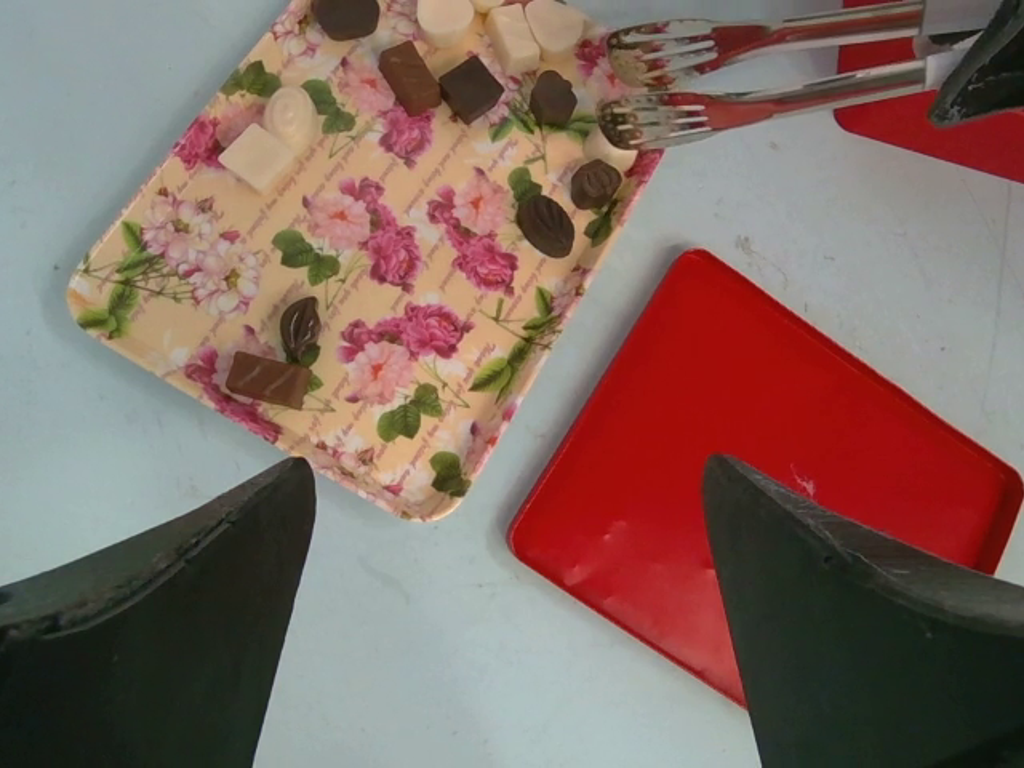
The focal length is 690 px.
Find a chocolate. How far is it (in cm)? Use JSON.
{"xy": [405, 71], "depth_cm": 36.9}
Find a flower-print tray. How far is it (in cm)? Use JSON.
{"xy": [383, 236], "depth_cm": 36.2}
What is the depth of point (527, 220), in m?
0.369
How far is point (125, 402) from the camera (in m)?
0.328
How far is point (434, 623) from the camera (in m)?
0.336
